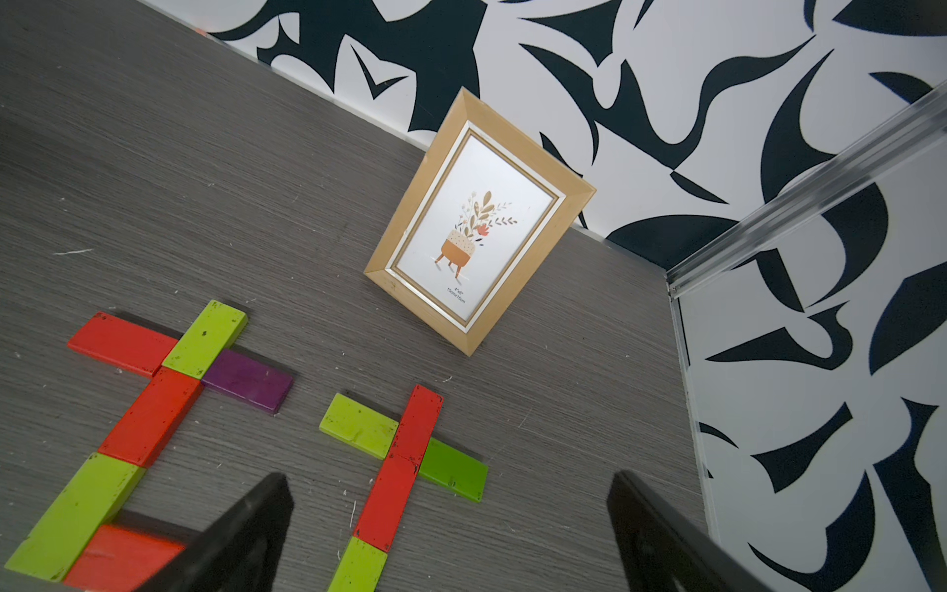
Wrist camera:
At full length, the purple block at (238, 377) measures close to 6.1 cm.
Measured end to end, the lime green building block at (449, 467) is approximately 5.8 cm.
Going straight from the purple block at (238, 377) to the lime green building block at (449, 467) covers 18.6 cm.
